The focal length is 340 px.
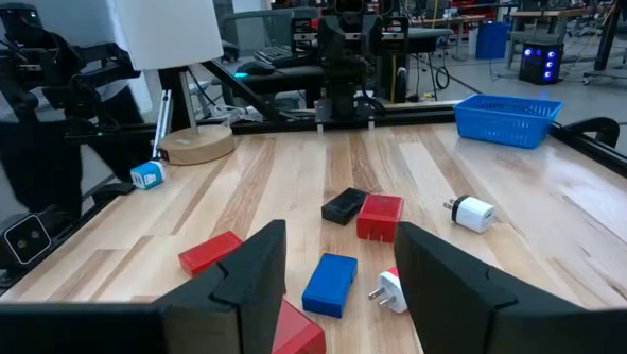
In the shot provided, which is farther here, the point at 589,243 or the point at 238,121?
the point at 238,121

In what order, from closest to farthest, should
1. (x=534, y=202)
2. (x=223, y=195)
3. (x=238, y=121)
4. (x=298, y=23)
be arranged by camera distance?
(x=534, y=202)
(x=223, y=195)
(x=298, y=23)
(x=238, y=121)

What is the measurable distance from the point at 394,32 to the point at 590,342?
1.852 feet

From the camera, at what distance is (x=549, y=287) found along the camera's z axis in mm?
303

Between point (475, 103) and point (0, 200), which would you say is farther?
point (0, 200)

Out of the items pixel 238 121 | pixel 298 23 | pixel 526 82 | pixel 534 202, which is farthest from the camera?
pixel 526 82

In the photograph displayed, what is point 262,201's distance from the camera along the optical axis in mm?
483

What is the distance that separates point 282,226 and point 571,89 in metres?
5.04

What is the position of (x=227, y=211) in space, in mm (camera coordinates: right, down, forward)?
(-116, 46, 465)

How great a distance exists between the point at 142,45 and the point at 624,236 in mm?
666

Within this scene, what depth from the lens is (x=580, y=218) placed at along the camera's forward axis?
0.39 metres

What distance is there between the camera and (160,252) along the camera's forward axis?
390mm

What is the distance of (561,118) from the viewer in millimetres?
3137

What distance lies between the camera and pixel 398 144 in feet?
2.11

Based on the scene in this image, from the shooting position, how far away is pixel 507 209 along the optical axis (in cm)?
41.9

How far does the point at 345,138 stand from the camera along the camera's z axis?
691 mm

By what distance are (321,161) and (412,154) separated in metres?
0.15

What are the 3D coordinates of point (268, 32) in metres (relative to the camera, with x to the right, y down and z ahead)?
(-0.257, -0.830, 1.979)

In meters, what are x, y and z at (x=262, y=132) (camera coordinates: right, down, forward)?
(-0.114, -0.099, 0.769)

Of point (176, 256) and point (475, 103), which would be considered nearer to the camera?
point (176, 256)

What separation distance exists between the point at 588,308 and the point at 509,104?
1.540ft

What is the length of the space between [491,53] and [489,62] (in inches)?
6.15

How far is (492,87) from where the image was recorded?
4.32 metres
